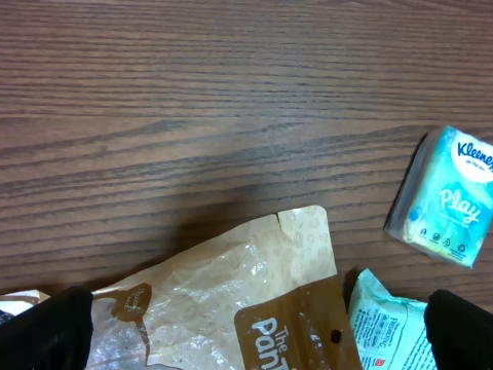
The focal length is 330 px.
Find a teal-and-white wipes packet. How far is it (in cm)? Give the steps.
Position in the image: (460, 171)
Edges: (426, 252), (475, 139)
Span in the image = √((475 - 426)² + (252 - 139)²) = 123 px
Physical span ≈ 7.3 cm
Depth = focal length · physical span / span in the image = 330 · 7.3 / 123 = 19.6 cm
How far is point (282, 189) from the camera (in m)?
0.217
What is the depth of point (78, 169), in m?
0.208
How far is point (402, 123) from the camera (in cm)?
22.3
